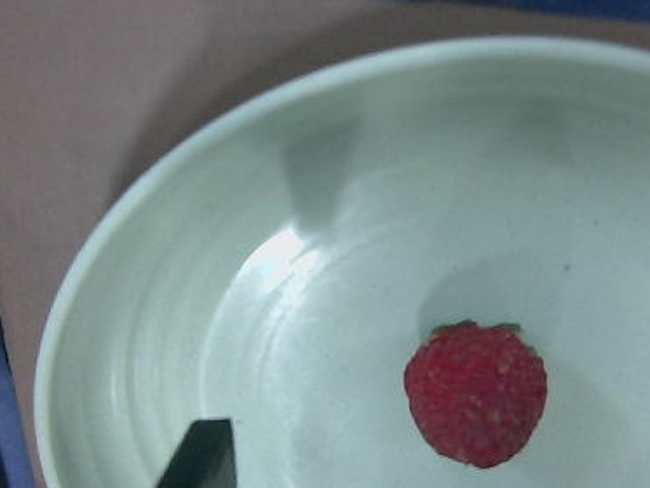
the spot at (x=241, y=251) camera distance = 17.2 cm
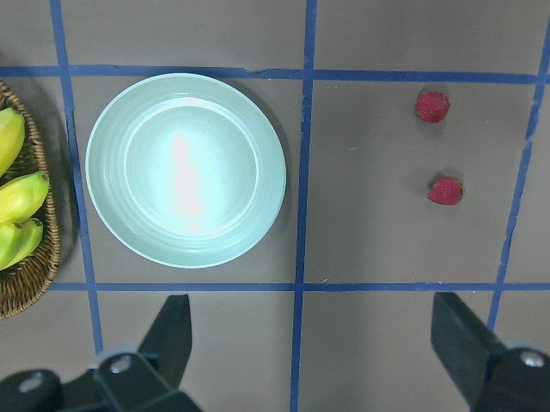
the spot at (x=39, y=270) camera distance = 42.3 cm
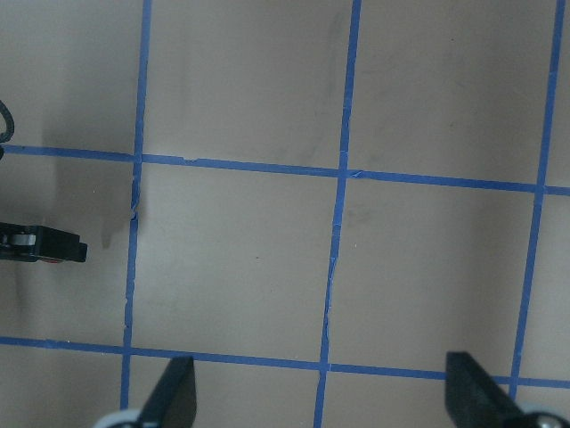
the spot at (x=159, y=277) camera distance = 49.9 cm
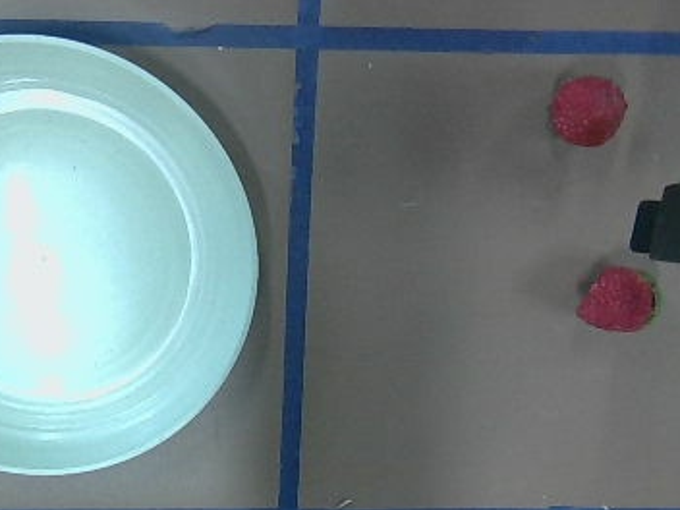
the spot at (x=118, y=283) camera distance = 41.0 cm
